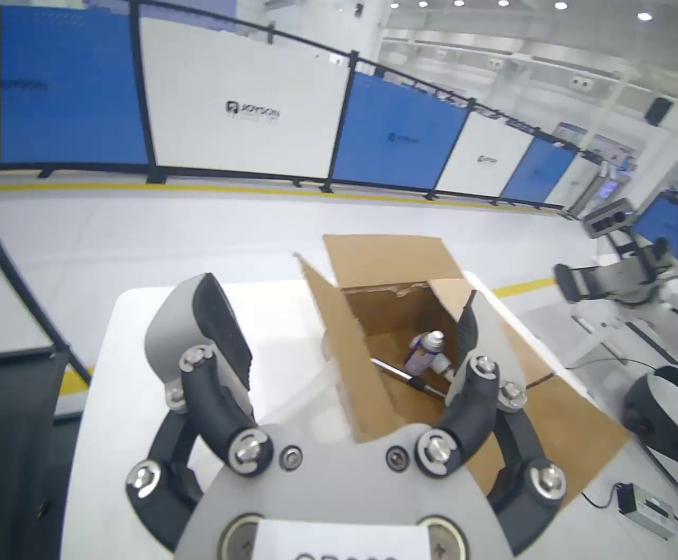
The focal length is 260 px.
<question>What's the z-distance of the surface at (117, 487) from the camera (m)? Just the number.</question>
<answer>0.29</answer>
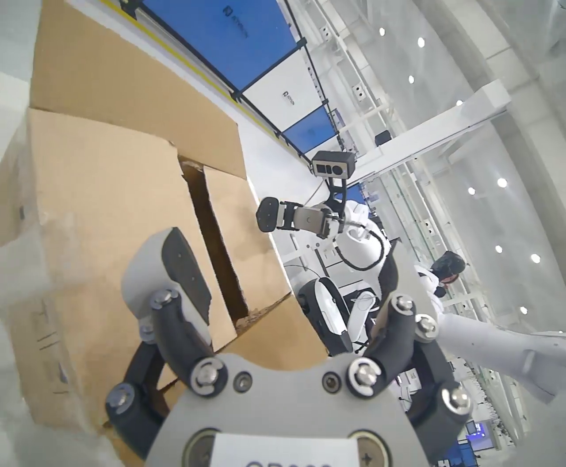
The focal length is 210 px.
<question>What's the z-distance of the surface at (378, 193) from the camera (m)? Just the number.</question>
<answer>5.87</answer>
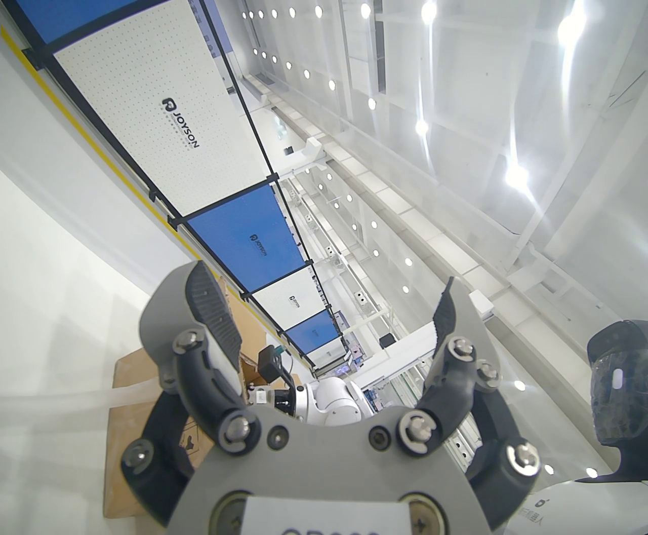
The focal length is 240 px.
<question>What's the z-distance of the surface at (536, 193) from the camera (m)? Just the number.</question>
<answer>3.37</answer>
